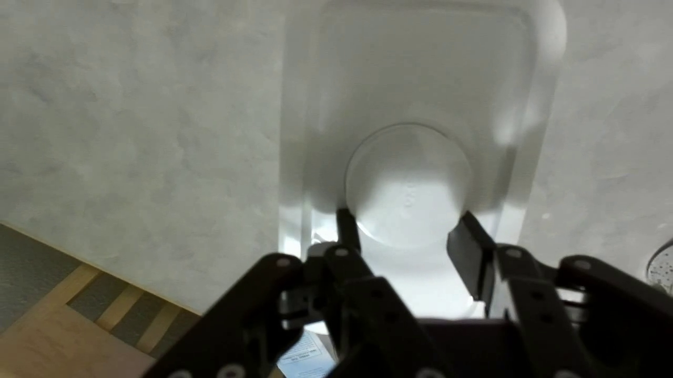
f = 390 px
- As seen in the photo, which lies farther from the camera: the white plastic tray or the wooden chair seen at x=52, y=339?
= wooden chair
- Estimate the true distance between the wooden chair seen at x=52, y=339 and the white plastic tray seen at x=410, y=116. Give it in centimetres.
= 54
